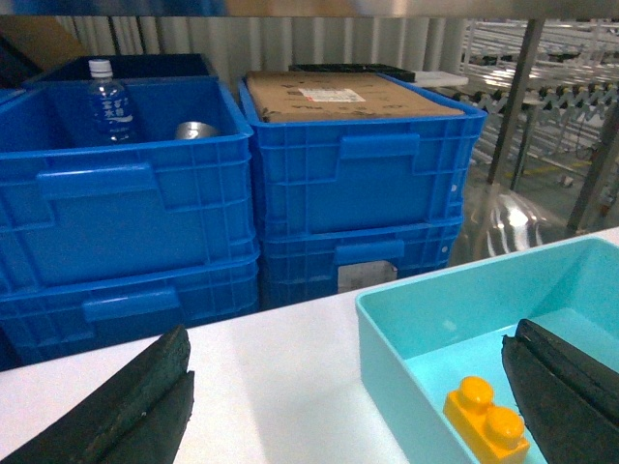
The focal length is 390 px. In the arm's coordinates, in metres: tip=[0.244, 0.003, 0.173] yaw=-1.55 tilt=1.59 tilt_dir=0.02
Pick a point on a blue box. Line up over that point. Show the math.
Blue box: pixel (432, 329)
Going straight down, the gripper lands: below the picture
Gap right in the picture ≈ 0.112 m
Gap up in the picture ≈ 0.236 m
Picture right, in the arm's axes = (cos(yaw), sin(yaw)) = (cos(-1.55), sin(-1.55)) = (0.021, -1.000)
Picture up, in the arm's axes = (-sin(yaw), cos(yaw)) = (1.000, 0.021)
Move = gap right × picture right + gap up × picture up = 0.112 × (0.021, -1.000) + 0.236 × (1.000, 0.021) = (0.238, -0.107) m
Target = tip + move = (0.244, 0.003) + (0.238, -0.107) = (0.482, -0.104) m
Length of the move = √(0.238² + (-0.107)²) = 0.261 m
Lined up before the move (within 0.02 m)? 0.261 ≥ 0.02, so no
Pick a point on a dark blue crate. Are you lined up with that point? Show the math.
Dark blue crate: pixel (93, 212)
Going straight down, the gripper lands: below the picture
Gap right in the picture ≈ -0.244 m
Gap up in the picture ≈ 0.298 m
Picture right, in the arm's axes = (cos(yaw), sin(yaw)) = (cos(-1.55), sin(-1.55)) = (0.021, -1.000)
Picture up, in the arm's axes = (-sin(yaw), cos(yaw)) = (1.000, 0.021)
Move = gap right × picture right + gap up × picture up = -0.244 × (0.021, -1.000) + 0.298 × (1.000, 0.021) = (0.293, 0.250) m
Target = tip + move = (0.244, 0.003) + (0.293, 0.250) = (0.537, 0.253) m
Length of the move = √(0.293² + 0.250²) = 0.385 m
Lined up (within 0.02 m)? 0.385 ≥ 0.02, so no
